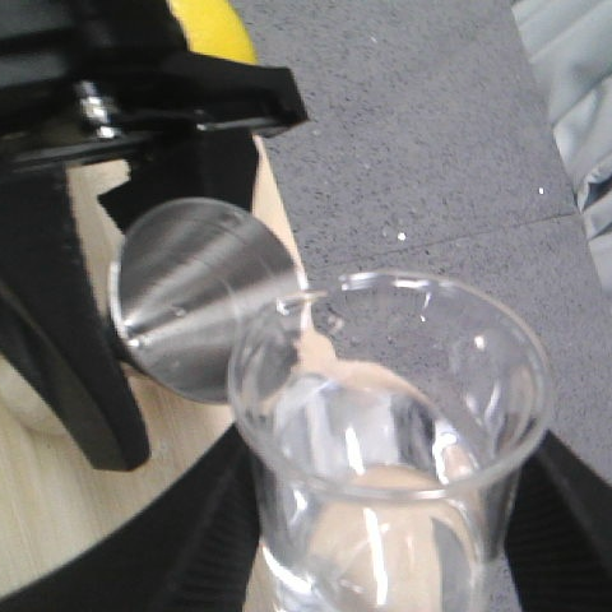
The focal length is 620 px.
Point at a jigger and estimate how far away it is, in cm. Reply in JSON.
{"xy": [199, 264], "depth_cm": 13.8}
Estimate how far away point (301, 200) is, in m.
0.372
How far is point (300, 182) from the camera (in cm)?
37.5
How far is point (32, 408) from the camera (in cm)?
23.7
